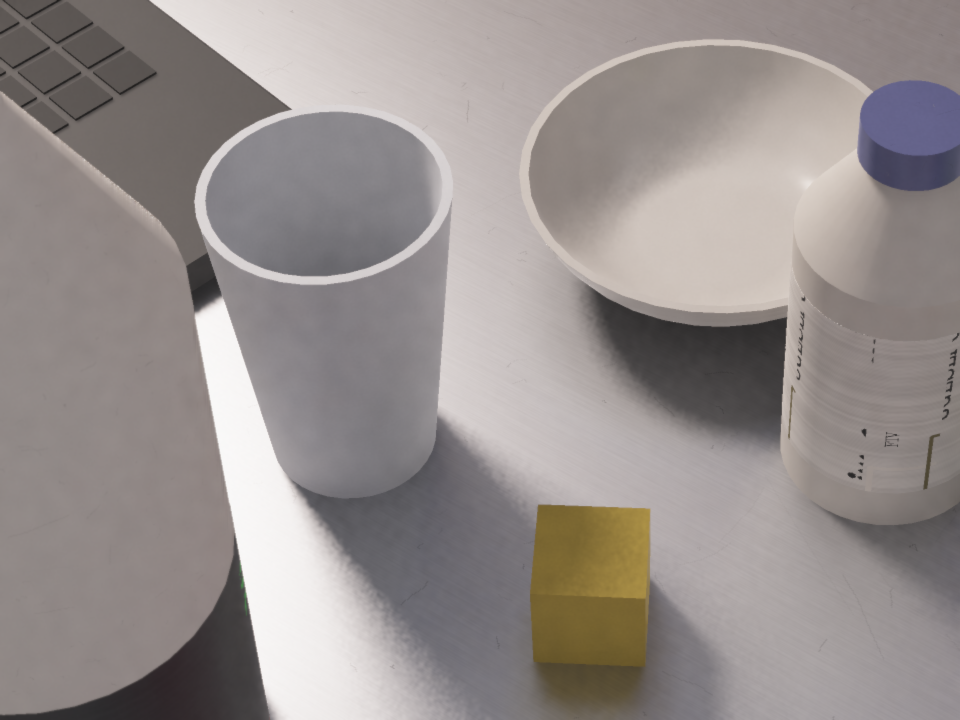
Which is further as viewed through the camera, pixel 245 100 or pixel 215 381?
pixel 245 100

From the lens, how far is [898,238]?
0.700 m

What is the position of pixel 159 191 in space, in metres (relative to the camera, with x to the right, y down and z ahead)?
(-0.108, -0.057, 0.868)

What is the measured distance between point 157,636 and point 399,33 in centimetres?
42.4

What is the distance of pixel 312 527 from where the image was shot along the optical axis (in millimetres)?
783

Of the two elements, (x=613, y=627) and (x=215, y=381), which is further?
(x=215, y=381)

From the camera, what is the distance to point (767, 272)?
841 millimetres

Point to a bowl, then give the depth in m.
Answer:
(688,174), 0.874 m

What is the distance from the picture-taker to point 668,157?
876 mm

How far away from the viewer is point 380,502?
78.8 cm

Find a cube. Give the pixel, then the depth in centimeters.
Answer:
(590, 585), 72.3 centimeters

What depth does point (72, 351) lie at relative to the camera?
0.496 metres

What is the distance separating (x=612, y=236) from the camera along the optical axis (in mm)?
855

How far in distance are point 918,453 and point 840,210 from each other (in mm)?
84

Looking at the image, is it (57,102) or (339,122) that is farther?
(57,102)

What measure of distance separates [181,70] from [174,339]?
1.338ft

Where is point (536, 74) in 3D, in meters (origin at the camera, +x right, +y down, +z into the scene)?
(0.020, -0.101, 0.917)

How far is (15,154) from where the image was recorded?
48.6cm

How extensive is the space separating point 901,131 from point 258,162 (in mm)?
188
